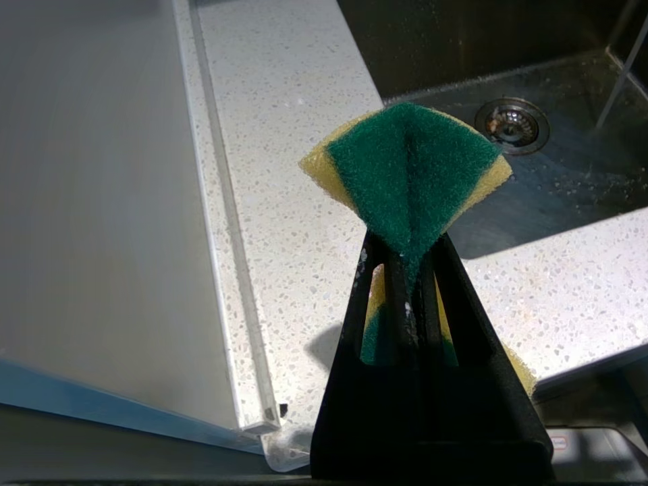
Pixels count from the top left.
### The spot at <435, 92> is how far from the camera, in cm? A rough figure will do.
Depth: 71 cm.

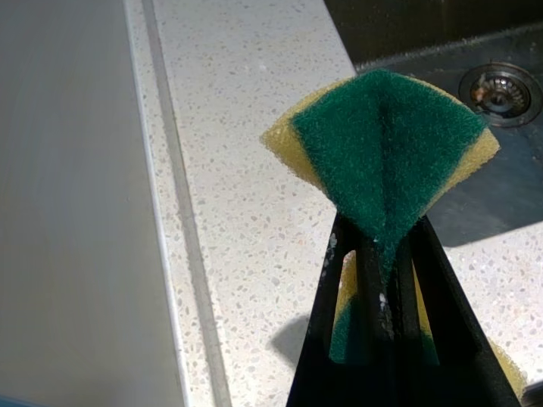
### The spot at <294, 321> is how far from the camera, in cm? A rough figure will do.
Depth: 31 cm.

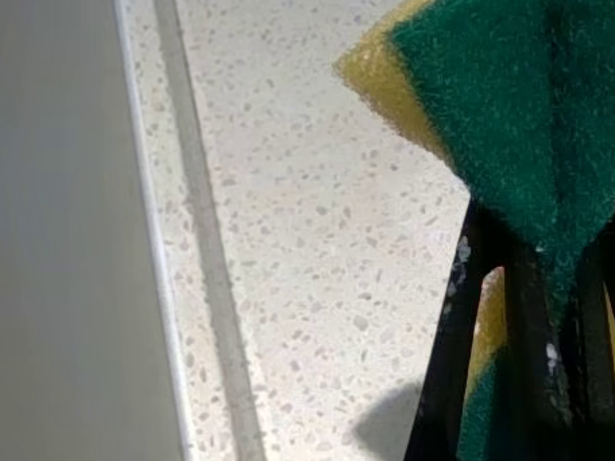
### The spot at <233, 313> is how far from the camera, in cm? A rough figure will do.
Depth: 34 cm.

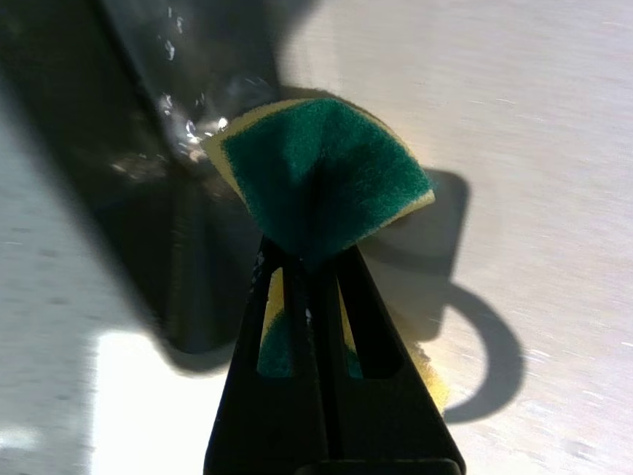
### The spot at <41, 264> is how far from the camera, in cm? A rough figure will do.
Depth: 16 cm.

